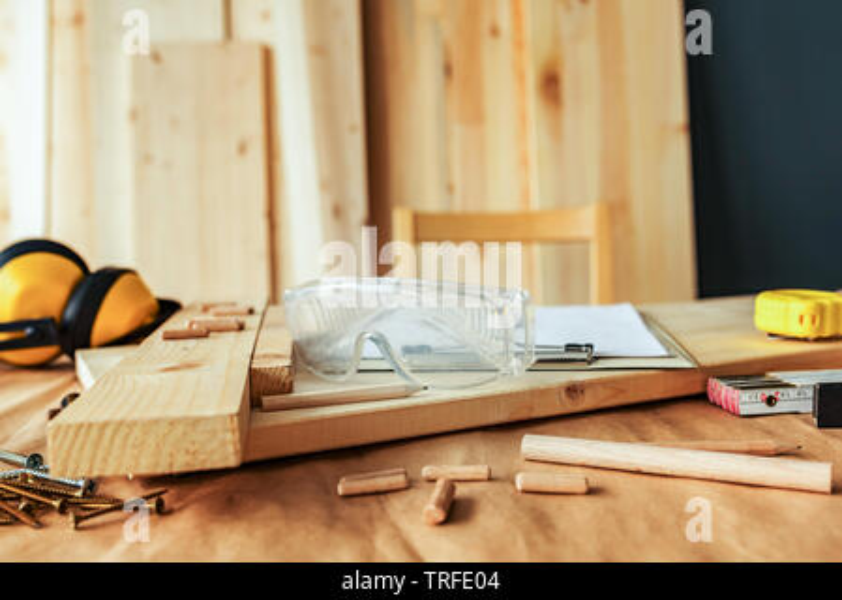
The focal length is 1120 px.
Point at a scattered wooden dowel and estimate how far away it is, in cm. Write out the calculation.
Location: (679, 462)
Endpoints: (522, 447), (829, 477)
Size in the image = √((829 − 522)² + (477 − 447)²) = 308 px
Actual size ≈ 17.4 cm
Distance = focal length × actual size / size in the image = 1120 × 17.4 / 308 = 63.3 cm
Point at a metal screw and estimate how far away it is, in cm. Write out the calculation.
Location: (150, 505)
Endpoints: (72, 520), (162, 499)
Size in the image = √((162 − 72)² + (520 − 499)²) = 92 px
Actual size ≈ 5.1 cm
Distance = focal length × actual size / size in the image = 1120 × 5.1 / 92 = 62.1 cm
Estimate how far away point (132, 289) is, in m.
0.984
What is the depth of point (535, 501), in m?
0.609
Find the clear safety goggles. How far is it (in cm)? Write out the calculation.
Location: (411, 330)
Endpoints: (287, 321), (531, 338)
Size in the image = √((531 − 287)² + (338 − 321)²) = 245 px
Actual size ≈ 16.7 cm
Distance = focal length × actual size / size in the image = 1120 × 16.7 / 245 = 76.3 cm
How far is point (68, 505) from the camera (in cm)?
61.6
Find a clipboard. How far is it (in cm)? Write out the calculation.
Location: (589, 360)
Endpoints: (360, 368), (687, 353)
Size in the image = √((687 − 360)² + (368 − 353)²) = 327 px
Actual size ≈ 23.1 cm
Distance = focal length × actual size / size in the image = 1120 × 23.1 / 327 = 79.1 cm
